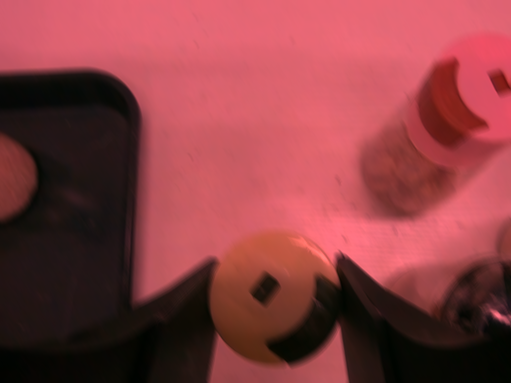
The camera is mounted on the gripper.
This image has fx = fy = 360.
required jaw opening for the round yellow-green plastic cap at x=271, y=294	4.4 cm
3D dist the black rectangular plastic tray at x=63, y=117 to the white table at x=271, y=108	15.1 cm
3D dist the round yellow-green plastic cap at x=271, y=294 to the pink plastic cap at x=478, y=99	10.7 cm
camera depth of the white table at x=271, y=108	25.2 cm
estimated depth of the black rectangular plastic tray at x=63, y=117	25.4 cm
